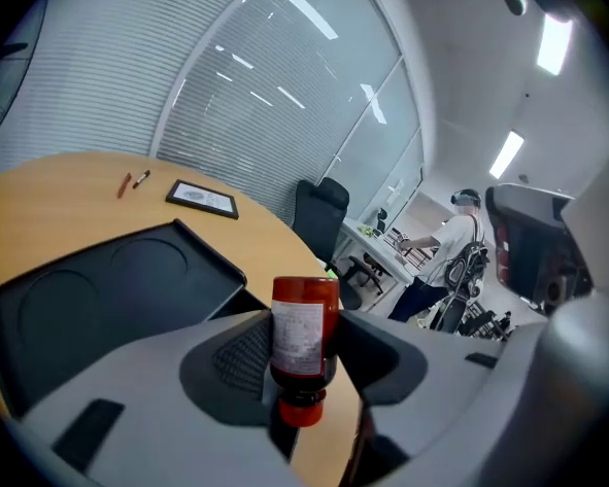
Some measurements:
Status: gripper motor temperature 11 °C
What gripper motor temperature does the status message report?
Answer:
11 °C
What's the distance to the bottle at (x=303, y=328) from the camera position in mm? A rough figure will do. Tell me briefly.
Answer:
79 mm.
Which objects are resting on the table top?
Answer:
A black tray, a dark-framed item and two pen-like objects are on the table.
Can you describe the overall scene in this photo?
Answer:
A gripper holds an upside-down bottle above a wooden table in an office-like room. A black tray, a framed item and two pen-like objects are on the table. A person stands in the background, near a desk and an office chair, with glass partitions and blinds along the wall.
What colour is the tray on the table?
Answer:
The tray is black.
